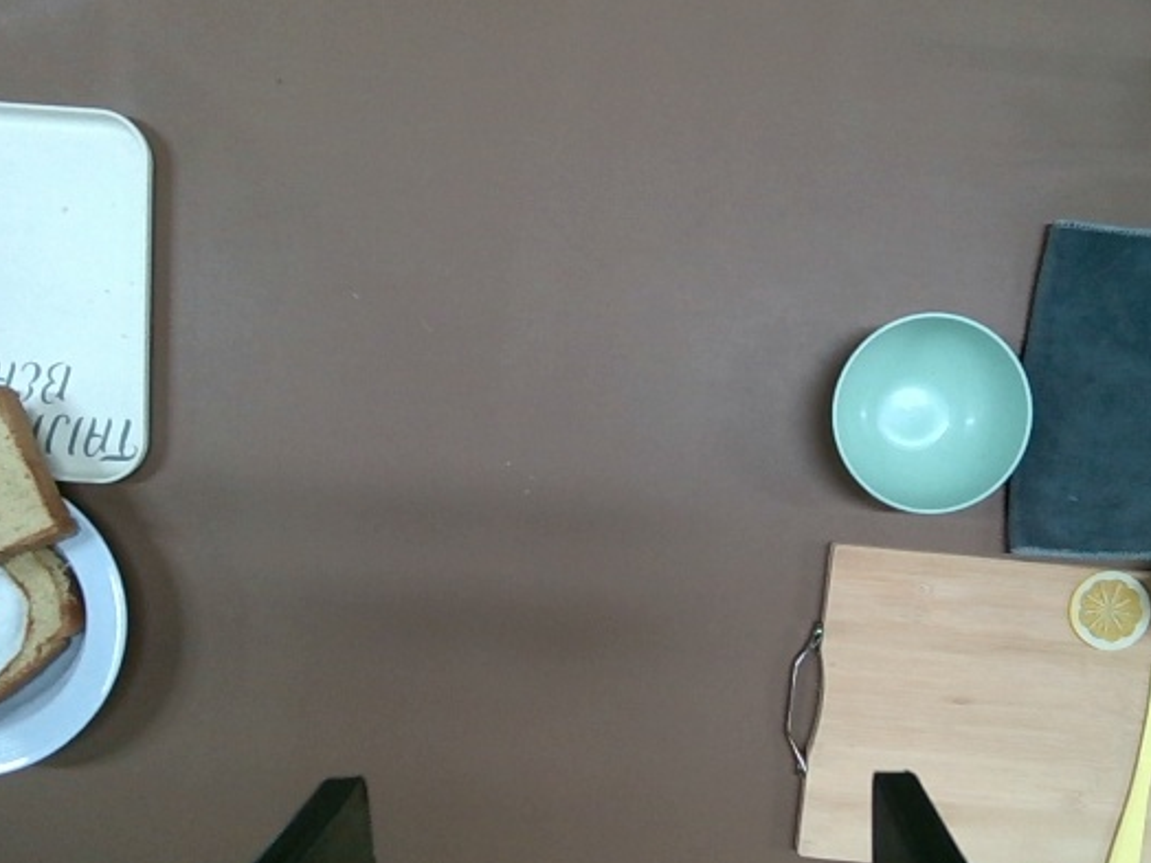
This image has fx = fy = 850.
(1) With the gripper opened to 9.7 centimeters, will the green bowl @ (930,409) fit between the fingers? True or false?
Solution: False.
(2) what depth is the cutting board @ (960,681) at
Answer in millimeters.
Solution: Somewhere near 621 millimeters.
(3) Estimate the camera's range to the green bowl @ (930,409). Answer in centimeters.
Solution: That's 60.5 centimeters.
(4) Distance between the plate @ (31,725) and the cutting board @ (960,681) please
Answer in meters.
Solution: 0.677 meters
